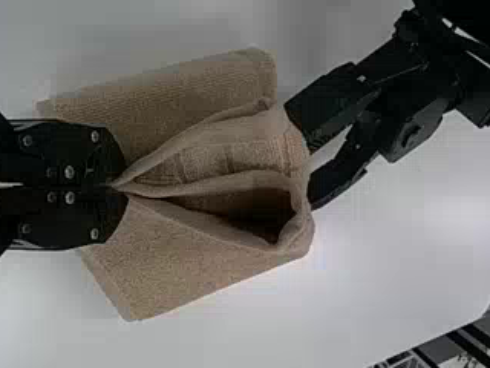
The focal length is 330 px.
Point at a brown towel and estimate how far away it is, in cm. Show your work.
Pixel: (199, 249)
Edges: (156, 71), (218, 289)
Size in the image = sqrt((218 - 156)^2 + (289 - 71)^2) = 227 px
True size ≈ 19.8 cm
Distance from the camera = focal length * true size / size in the image = 330 * 19.8 / 227 = 28.8 cm
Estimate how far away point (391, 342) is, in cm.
54.1
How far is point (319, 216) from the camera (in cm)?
38.3
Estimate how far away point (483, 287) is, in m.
0.60
